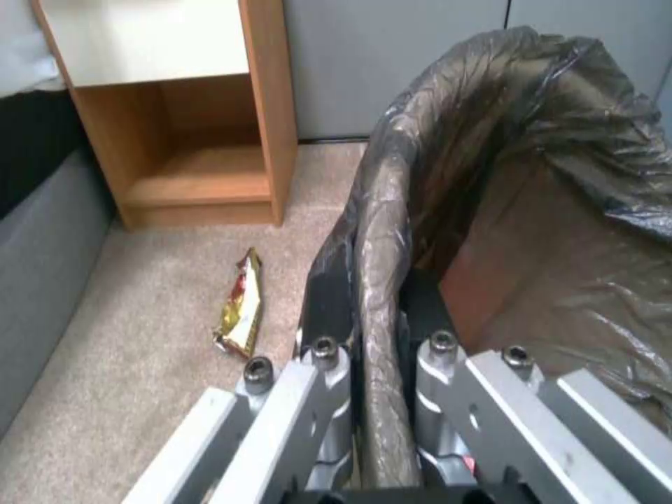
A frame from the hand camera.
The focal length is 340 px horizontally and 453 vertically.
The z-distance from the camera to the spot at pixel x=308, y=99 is 103 cm.
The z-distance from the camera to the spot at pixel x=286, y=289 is 72 cm.
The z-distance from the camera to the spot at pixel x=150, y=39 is 61 cm.
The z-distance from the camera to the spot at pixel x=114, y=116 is 79 cm.
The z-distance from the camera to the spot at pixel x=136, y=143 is 88 cm.
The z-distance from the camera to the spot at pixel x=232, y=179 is 87 cm.
